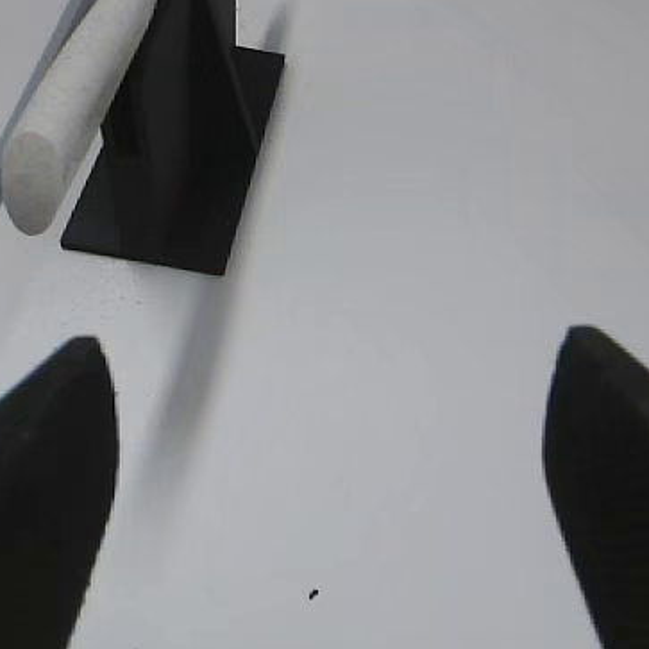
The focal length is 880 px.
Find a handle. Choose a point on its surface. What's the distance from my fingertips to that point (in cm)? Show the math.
Where the fingertips would meet: pixel (338, 405), depth ≈ 12.1 cm
Handle: pixel (50, 138), depth ≈ 25.9 cm
Forward = object depth − fingertip depth = 25.9 − 12.1 = 13.8 cm
Right of the fingertips ≈ -8.6 cm
Down from the fingertips ≈ -5.0 cm
Total distance = √(forward² + right² + down²) = √(13.8² + (-8.6)² + (-5.0)²) = 17.0 cm
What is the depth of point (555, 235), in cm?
44.8
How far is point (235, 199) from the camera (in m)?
0.435
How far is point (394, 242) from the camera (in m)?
0.434
